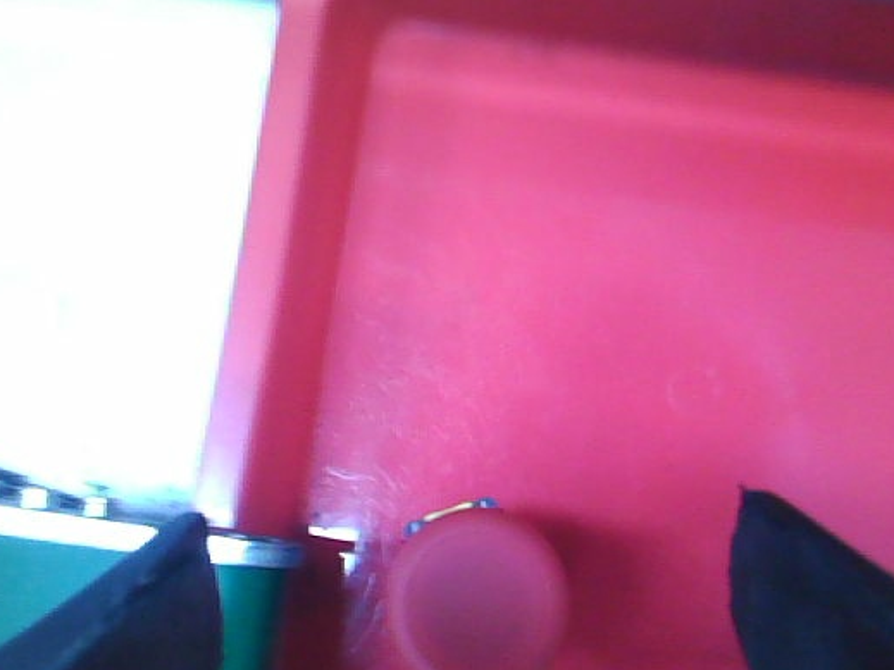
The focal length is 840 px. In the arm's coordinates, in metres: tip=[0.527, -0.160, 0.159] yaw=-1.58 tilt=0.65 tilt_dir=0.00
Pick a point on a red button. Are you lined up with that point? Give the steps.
Red button: pixel (479, 605)
Where the gripper would land if it went straight down: (484, 576)
Offset right in the image ≈ -0.001 m
Offset up in the image ≈ -0.005 m
Image right, in the arm's axes = (cos(yaw), sin(yaw)) = (cos(-1.58), sin(-1.58)) = (-0.009, -1.000)
Image up, in the arm's axes = (-sin(yaw), cos(yaw)) = (1.000, -0.009)
Move = offset right · image right + offset up · image up = -0.001 · (-0.009, -1.000) + (-0.005) · (1.000, -0.009) = (-0.005, 0.001) m
Goal = tip + move = (0.527, -0.160) + (-0.005, 0.001) = (0.522, -0.159) m
Distance to move = √((-0.005)² + 0.001²) = 0.005 m
Lined up (within 0.02 m)? 0.005 < 0.02, so yes
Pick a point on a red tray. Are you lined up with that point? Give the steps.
Red tray: pixel (645, 286)
Where the gripper would land if it went straight down: (484, 576)
Offset right in the image ≈ 0.053 m
Offset up in the image ≈ 0.088 m
Image right, in the arm's axes = (cos(yaw), sin(yaw)) = (cos(-1.58), sin(-1.58)) = (-0.009, -1.000)
Image up, in the arm's axes = (-sin(yaw), cos(yaw)) = (1.000, -0.009)
Move = offset right · image right + offset up · image up = 0.053 · (-0.009, -1.000) + 0.088 · (1.000, -0.009) = (0.088, -0.054) m
Goal = tip + move = (0.527, -0.160) + (0.088, -0.054) = (0.615, -0.214) m
Distance to move = √(0.088² + (-0.054)²) = 0.103 m
Lined up (within 0.02 m)? 0.103 ≥ 0.02, so no
